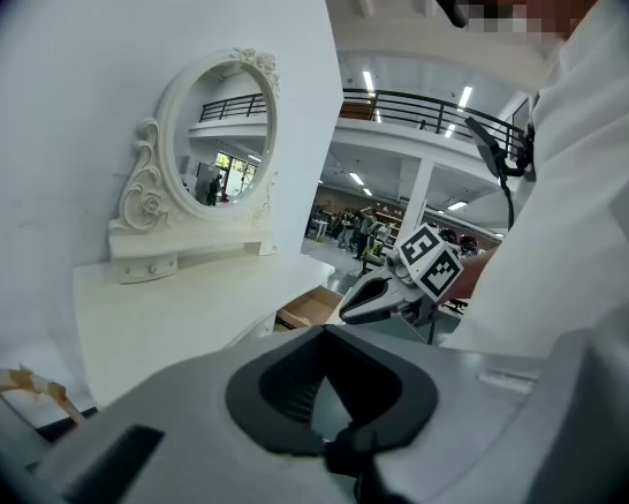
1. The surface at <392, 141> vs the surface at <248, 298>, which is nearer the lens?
the surface at <248, 298>
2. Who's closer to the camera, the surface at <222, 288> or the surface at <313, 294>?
the surface at <222, 288>
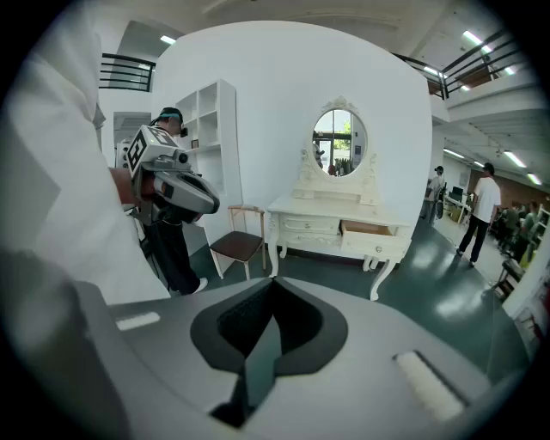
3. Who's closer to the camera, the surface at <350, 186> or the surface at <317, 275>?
the surface at <350, 186>
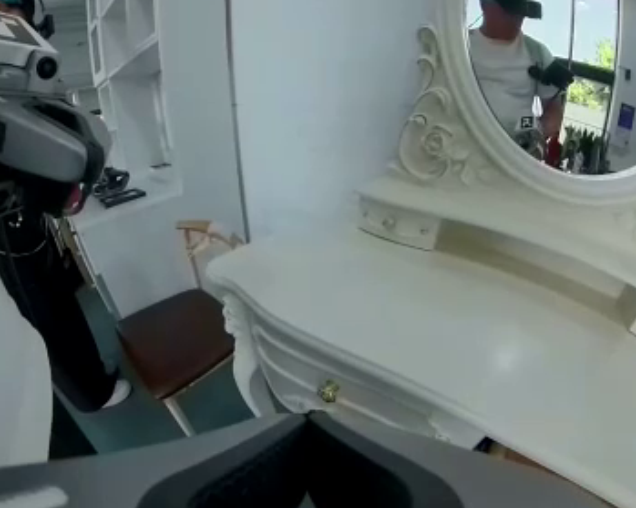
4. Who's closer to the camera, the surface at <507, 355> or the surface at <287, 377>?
the surface at <507, 355>
